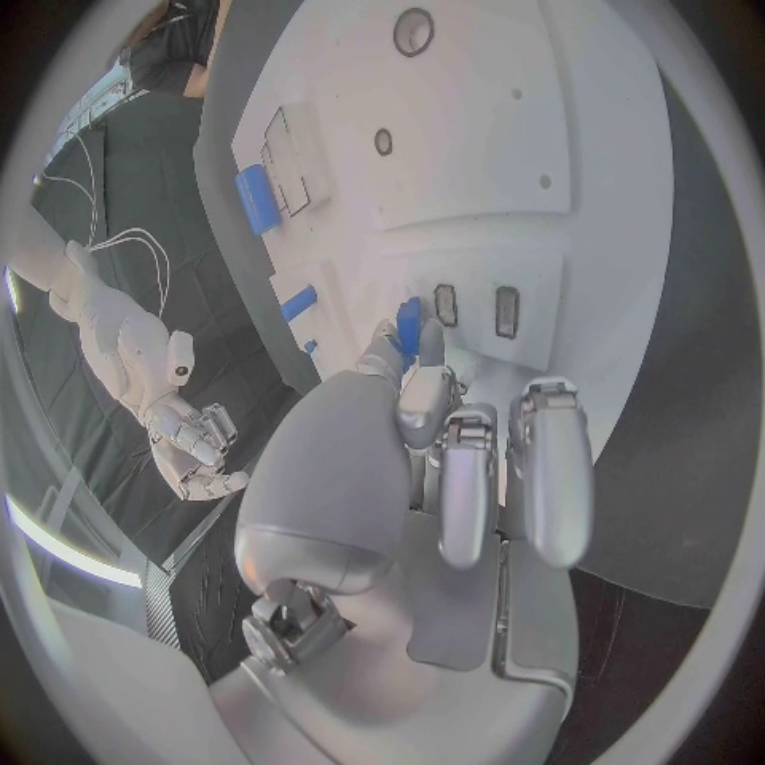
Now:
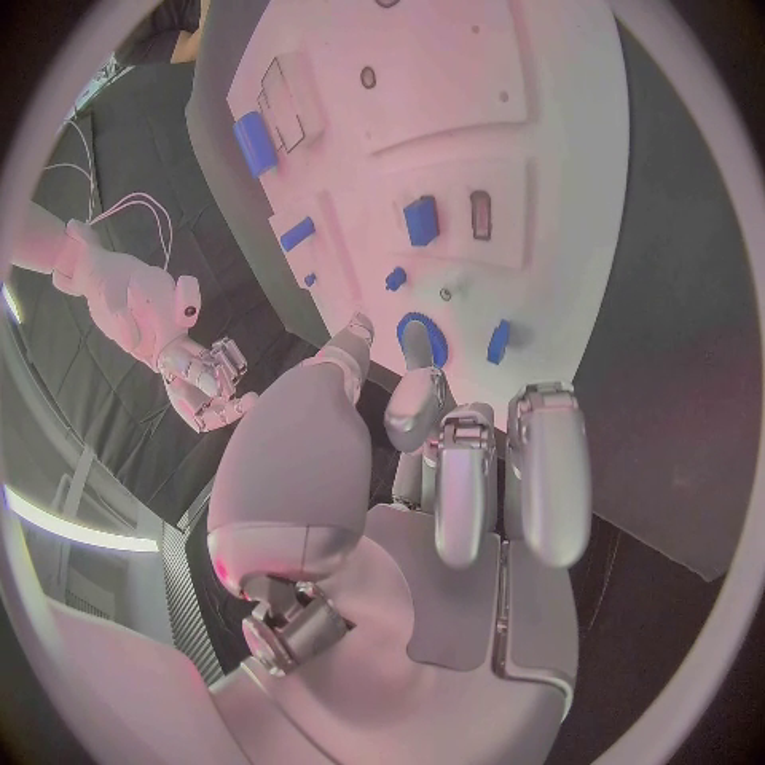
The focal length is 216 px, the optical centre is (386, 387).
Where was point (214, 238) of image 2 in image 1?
[216, 281]
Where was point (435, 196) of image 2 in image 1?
[455, 287]
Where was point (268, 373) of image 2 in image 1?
[263, 423]
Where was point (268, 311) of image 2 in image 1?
[266, 360]
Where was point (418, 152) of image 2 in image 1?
[437, 233]
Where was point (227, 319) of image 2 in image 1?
[224, 363]
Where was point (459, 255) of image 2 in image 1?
[478, 350]
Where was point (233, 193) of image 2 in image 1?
[235, 244]
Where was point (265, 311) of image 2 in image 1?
[263, 359]
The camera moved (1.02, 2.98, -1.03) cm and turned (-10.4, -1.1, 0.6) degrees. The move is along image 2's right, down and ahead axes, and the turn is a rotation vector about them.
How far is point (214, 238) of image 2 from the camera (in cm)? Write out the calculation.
Same point in image 1: (216, 281)
Lens distortion: too large to triangulate
Depth ≈ 71.9 cm
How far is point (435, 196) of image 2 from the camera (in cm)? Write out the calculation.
Same point in image 1: (455, 287)
Lens distortion: too large to triangulate
Depth ≈ 11.4 cm
